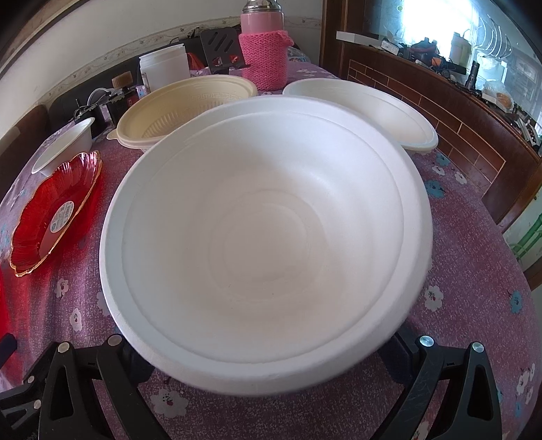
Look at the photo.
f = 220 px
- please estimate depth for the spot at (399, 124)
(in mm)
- 188 mm.
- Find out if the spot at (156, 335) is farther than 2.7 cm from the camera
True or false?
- True.
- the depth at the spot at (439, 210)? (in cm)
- 15.1 cm.
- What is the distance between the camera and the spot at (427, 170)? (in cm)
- 17.8 cm.
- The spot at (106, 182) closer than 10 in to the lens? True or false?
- True.
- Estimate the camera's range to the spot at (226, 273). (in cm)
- 11.0 cm.
